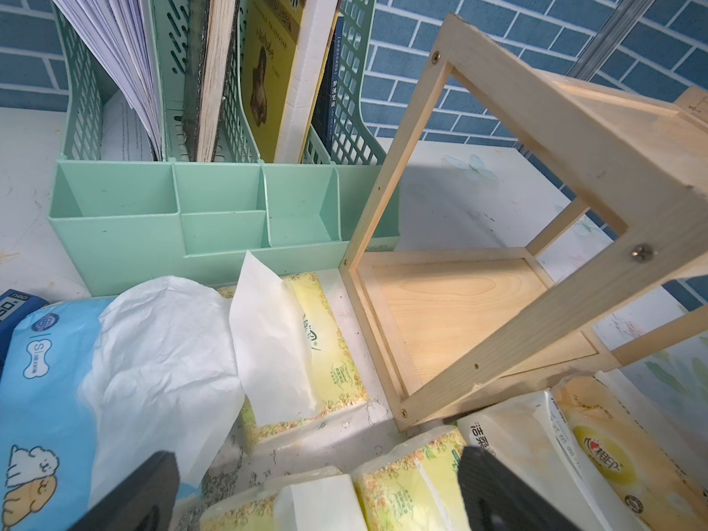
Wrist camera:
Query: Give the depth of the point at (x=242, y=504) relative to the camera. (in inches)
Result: 6.4 in
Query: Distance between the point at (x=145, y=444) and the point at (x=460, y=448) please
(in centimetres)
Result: 21.9 cm
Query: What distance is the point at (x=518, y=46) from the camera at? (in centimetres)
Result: 65.1 cm
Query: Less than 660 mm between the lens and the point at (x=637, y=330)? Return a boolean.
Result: True
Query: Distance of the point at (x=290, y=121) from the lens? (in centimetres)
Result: 34.7 cm
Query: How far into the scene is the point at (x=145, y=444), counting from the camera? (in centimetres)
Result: 14.1 cm
